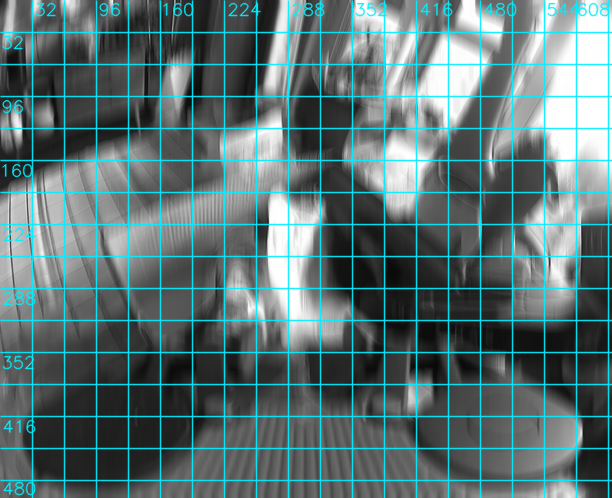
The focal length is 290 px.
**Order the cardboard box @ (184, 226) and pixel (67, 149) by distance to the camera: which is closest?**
The cardboard box @ (184, 226)

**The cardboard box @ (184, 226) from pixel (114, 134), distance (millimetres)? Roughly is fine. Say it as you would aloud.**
One thousand four hundred fifty-seven millimetres

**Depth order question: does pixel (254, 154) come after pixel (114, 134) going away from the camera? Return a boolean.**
False

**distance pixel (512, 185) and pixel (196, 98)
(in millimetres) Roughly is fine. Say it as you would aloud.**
One thousand eight hundred eleven millimetres

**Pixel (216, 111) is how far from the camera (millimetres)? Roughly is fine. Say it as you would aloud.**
Four hundred eighty millimetres

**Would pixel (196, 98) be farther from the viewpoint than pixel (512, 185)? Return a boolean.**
True

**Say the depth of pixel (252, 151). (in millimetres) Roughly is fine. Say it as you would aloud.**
Three hundred fifty-three millimetres

